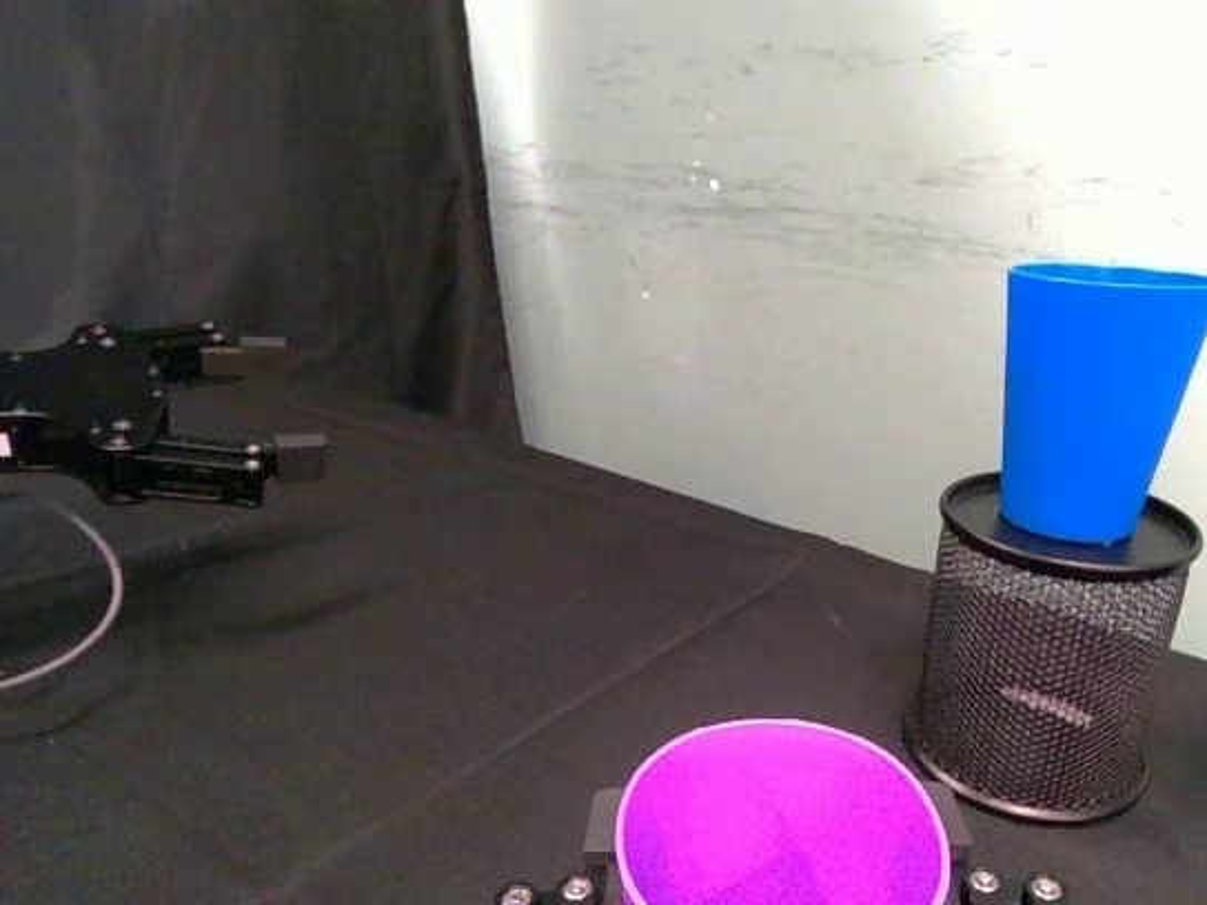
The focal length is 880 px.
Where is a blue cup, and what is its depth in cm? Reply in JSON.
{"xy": [1101, 338], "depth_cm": 25.0}
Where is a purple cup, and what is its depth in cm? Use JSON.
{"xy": [782, 848], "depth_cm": 16.6}
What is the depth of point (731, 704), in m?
0.36
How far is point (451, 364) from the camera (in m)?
0.94
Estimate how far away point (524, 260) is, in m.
1.02
